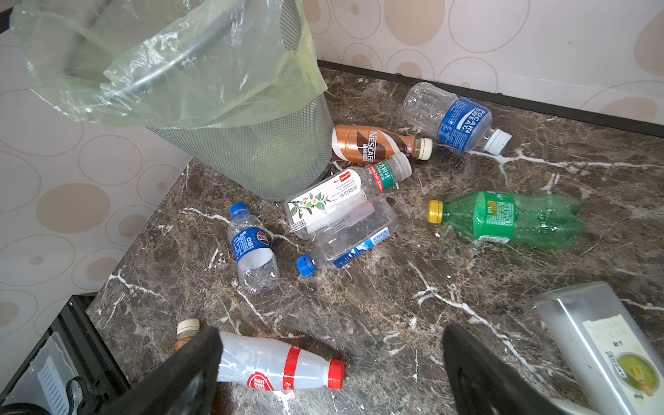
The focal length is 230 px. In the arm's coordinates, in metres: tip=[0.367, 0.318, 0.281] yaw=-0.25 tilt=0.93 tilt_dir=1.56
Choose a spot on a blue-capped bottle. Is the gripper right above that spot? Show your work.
Blue-capped bottle: pixel (247, 235)
Spot straight below the gripper: (386, 324)
Error right in the picture ≈ -0.204 m
Error up in the picture ≈ 0.122 m
Picture right, in the arm's axes = (cos(yaw), sin(yaw)) = (cos(-0.25), sin(-0.25)) = (0.969, -0.247)
Picture up, in the arm's axes = (-sin(yaw), cos(yaw)) = (0.247, 0.969)
Move = error right · picture right + error up · picture up = -0.204 · (0.969, -0.247) + 0.122 · (0.247, 0.969) = (-0.168, 0.169) m
New position = tip + move = (0.367, 0.318) + (-0.168, 0.169) = (0.199, 0.487) m
Distance to move = √((-0.168)² + 0.169²) = 0.238 m
Lined up (within 0.02 m)? 0.238 ≥ 0.02, so no
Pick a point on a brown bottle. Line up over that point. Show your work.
Brown bottle: pixel (360, 143)
Spot straight below the gripper: (386, 324)
Error right in the picture ≈ -0.009 m
Error up in the picture ≈ 0.247 m
Picture right, in the arm's axes = (cos(yaw), sin(yaw)) = (cos(-0.25), sin(-0.25)) = (0.969, -0.247)
Picture up, in the arm's axes = (-sin(yaw), cos(yaw)) = (0.247, 0.969)
Move = error right · picture right + error up · picture up = -0.009 · (0.969, -0.247) + 0.247 · (0.247, 0.969) = (0.052, 0.242) m
New position = tip + move = (0.367, 0.318) + (0.052, 0.242) = (0.419, 0.560) m
Distance to move = √(0.052² + 0.242²) = 0.248 m
Already lined up (within 0.02 m)? 0.248 ≥ 0.02, so no
